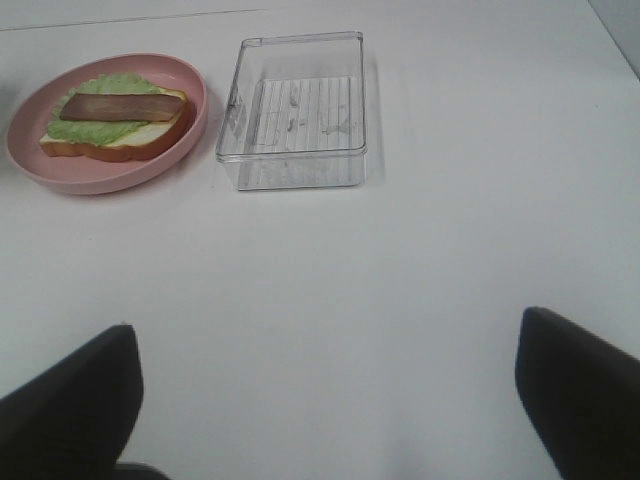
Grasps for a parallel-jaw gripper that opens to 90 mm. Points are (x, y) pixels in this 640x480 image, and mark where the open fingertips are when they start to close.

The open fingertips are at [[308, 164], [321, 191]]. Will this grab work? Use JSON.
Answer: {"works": true}

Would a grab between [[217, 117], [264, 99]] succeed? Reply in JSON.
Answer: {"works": true}

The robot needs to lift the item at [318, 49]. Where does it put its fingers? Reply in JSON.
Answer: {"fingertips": [[218, 118], [259, 119]]}

